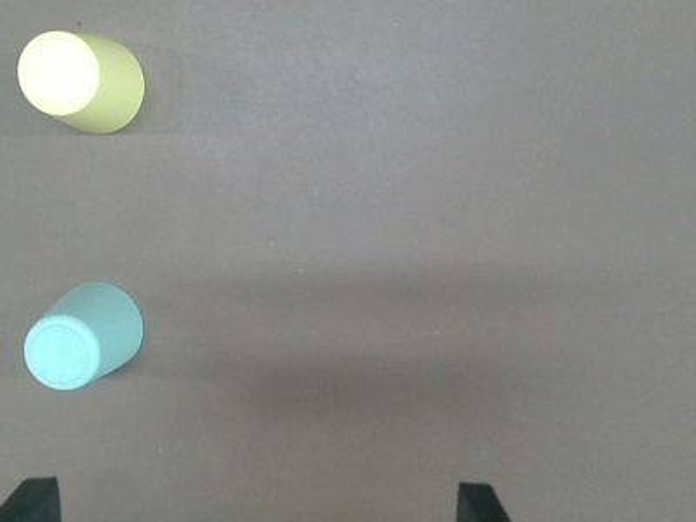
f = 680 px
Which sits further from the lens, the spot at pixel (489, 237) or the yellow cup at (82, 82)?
The spot at pixel (489, 237) lies farther out.
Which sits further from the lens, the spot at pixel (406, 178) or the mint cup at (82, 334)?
The spot at pixel (406, 178) lies farther out.
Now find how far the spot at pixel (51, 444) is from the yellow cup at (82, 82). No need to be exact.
About 32 centimeters.
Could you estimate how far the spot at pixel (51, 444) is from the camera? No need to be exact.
Roughly 57 centimeters from the viewpoint.
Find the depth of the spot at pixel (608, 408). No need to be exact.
Depth: 57 centimeters.
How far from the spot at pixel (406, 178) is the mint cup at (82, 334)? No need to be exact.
I get 27 centimeters.
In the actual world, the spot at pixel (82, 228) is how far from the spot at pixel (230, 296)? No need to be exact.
I get 13 centimeters.
